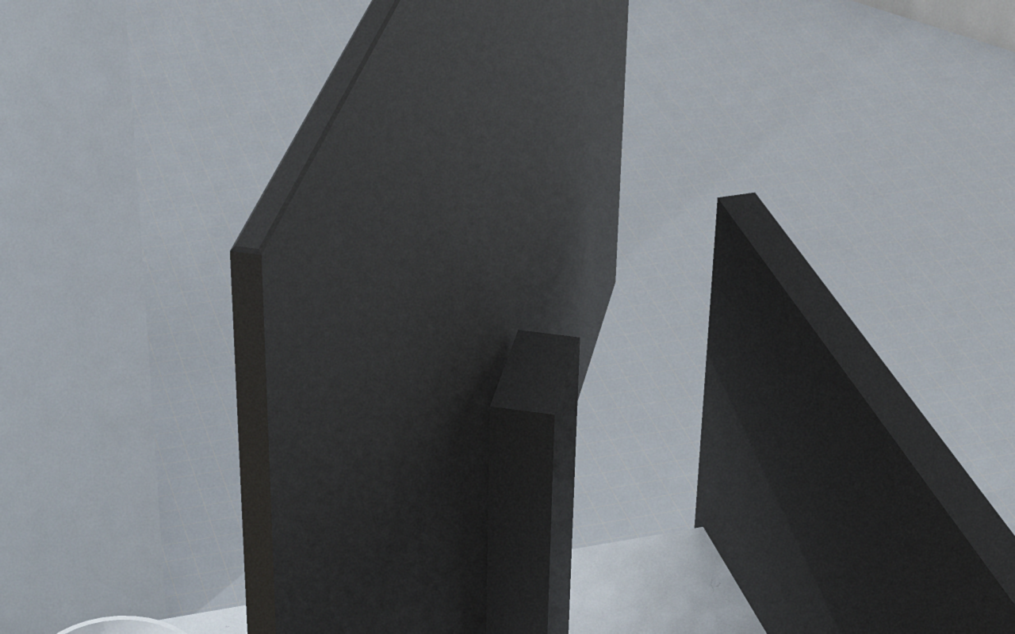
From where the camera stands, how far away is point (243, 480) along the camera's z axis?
675mm

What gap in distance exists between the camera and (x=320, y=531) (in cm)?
74.0

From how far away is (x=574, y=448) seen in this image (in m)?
1.063

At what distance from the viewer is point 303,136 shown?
0.686m

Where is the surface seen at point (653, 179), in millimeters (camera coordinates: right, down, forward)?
(176, -166, 3162)

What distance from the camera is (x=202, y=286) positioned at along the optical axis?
9.642ft

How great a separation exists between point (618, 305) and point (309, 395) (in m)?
2.222

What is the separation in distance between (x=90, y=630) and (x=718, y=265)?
0.360m

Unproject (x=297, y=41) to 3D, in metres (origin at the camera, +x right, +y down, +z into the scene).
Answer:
(-0.276, -0.363, 3.456)

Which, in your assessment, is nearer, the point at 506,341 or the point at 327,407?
the point at 327,407

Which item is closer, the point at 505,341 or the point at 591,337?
the point at 505,341

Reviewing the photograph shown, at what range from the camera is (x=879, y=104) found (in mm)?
3336

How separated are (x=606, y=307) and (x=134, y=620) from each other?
0.283 meters

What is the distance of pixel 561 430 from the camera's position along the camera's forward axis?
1.018 m

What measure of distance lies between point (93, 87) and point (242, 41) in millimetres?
1357

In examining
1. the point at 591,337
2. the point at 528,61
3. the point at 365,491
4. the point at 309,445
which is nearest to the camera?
the point at 309,445

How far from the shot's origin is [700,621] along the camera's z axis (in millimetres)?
1331

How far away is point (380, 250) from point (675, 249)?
2.265 m

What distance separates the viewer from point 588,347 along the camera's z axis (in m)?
1.280

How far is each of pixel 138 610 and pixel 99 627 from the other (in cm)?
112.0

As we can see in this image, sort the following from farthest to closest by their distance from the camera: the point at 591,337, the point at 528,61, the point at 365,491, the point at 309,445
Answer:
the point at 591,337 → the point at 528,61 → the point at 365,491 → the point at 309,445

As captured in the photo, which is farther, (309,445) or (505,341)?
(505,341)

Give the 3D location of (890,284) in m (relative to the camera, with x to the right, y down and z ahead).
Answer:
(0.433, -0.036, 2.968)
